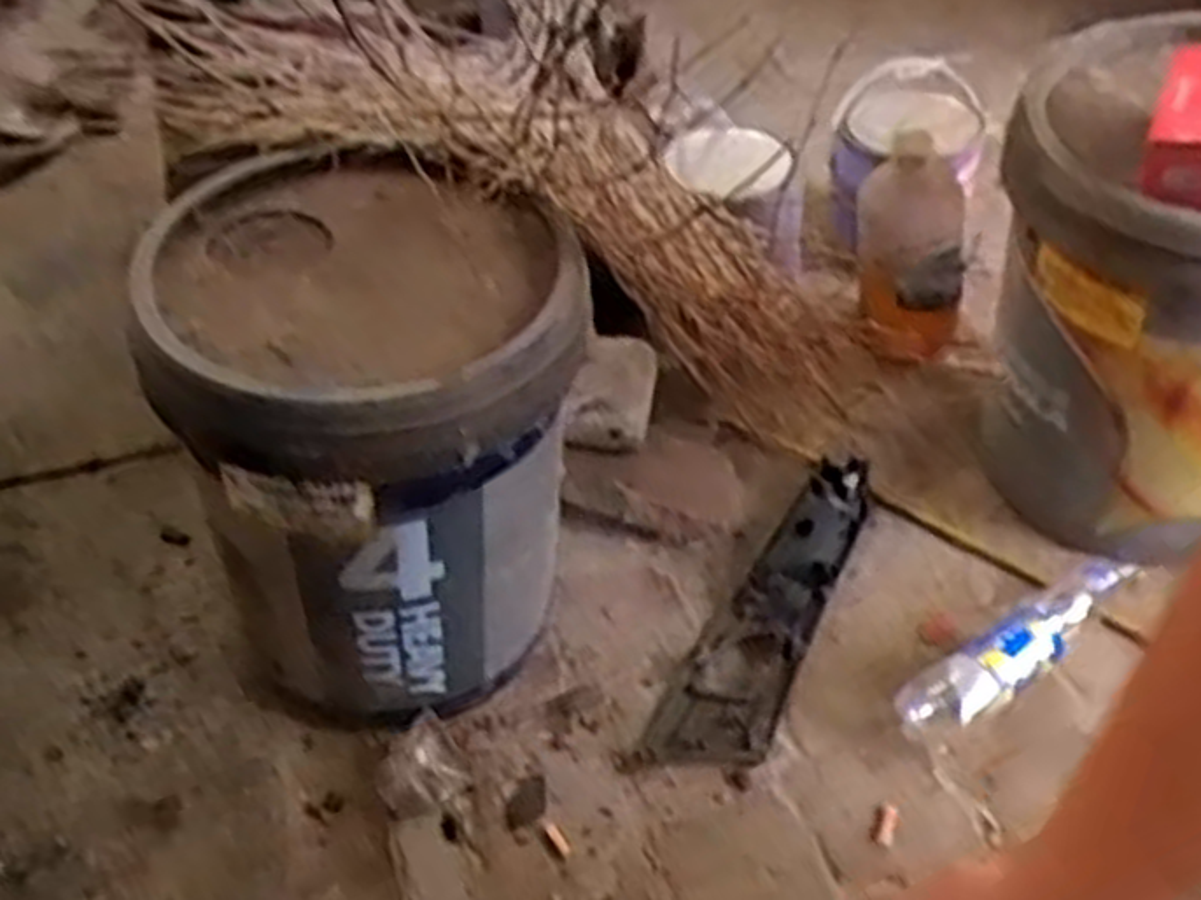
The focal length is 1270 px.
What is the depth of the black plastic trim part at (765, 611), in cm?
106.9
